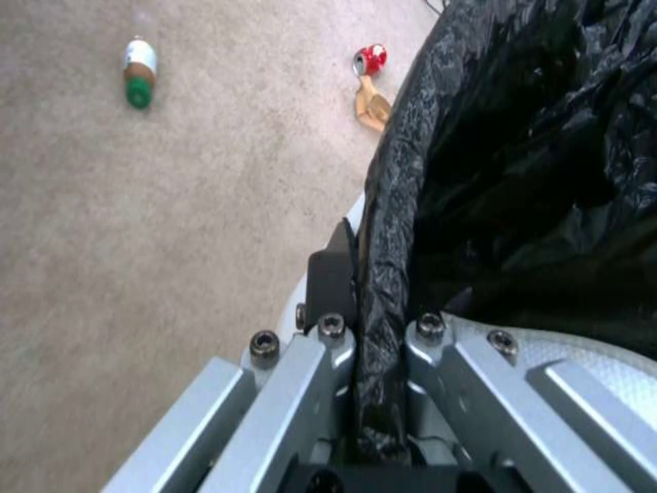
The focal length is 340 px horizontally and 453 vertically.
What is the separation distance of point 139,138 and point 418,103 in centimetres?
59.4

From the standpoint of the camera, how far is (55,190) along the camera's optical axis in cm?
47.9

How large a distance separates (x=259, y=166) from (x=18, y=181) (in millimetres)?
364

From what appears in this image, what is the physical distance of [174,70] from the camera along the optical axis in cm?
67.5

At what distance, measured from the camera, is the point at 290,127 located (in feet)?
2.51

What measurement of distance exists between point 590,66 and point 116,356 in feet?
1.67

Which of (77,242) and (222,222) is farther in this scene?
(222,222)

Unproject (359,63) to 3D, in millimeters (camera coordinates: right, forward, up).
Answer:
(91, 968, 395)

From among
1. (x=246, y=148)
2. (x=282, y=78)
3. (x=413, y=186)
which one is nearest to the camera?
(x=413, y=186)

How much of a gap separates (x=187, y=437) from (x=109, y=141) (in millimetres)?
605

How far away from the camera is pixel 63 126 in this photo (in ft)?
1.72

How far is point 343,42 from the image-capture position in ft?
3.40

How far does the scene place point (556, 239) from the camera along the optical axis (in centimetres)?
19.1

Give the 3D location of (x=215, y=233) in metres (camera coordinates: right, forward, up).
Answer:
(-0.191, 0.567, 0.015)

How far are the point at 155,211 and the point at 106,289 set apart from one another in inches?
4.70

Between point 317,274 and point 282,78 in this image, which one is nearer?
point 317,274

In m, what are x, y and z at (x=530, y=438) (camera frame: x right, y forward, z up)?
(0.038, 0.062, -0.027)

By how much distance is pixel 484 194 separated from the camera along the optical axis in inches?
7.18

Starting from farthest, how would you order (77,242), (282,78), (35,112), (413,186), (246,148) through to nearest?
(282,78) → (246,148) → (35,112) → (77,242) → (413,186)

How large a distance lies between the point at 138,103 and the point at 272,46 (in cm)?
38.9

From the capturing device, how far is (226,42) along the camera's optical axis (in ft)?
2.57

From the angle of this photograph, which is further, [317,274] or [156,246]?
[156,246]

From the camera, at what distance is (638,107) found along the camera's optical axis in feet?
0.53
